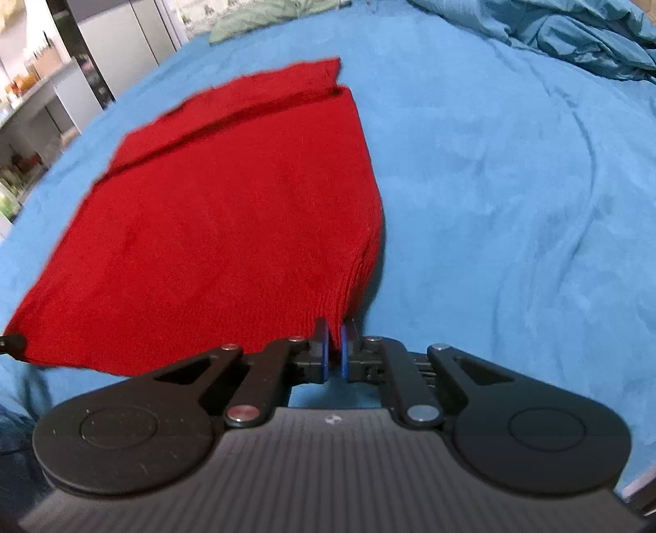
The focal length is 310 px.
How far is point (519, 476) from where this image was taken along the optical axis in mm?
35

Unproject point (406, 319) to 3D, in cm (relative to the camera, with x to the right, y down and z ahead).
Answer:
(4.2, 3.6, 17.3)

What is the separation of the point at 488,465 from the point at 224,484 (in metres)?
0.045

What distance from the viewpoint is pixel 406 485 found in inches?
1.51

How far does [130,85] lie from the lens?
1.072 metres

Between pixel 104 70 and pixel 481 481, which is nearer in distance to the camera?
pixel 481 481

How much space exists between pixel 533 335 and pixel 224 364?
0.537ft

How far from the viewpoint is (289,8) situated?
3.303ft

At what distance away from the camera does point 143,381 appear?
0.061 m

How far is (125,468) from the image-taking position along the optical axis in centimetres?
3.4

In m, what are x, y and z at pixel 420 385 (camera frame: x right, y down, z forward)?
(0.021, 0.031, 0.068)

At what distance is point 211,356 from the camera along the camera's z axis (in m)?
0.084

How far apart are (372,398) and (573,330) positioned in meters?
0.130

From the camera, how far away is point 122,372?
162mm

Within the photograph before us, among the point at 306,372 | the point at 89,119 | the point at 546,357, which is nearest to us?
the point at 306,372

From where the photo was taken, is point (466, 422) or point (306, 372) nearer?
point (466, 422)

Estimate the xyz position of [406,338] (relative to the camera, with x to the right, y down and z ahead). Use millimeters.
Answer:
(41, 46, 166)

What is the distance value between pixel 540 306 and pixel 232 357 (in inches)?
6.87

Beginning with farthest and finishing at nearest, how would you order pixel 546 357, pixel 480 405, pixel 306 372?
1. pixel 546 357
2. pixel 306 372
3. pixel 480 405

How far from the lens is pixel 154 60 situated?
48.51 inches

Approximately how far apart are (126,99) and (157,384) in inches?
46.42

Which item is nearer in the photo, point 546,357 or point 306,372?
point 306,372

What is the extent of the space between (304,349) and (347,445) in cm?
5.4
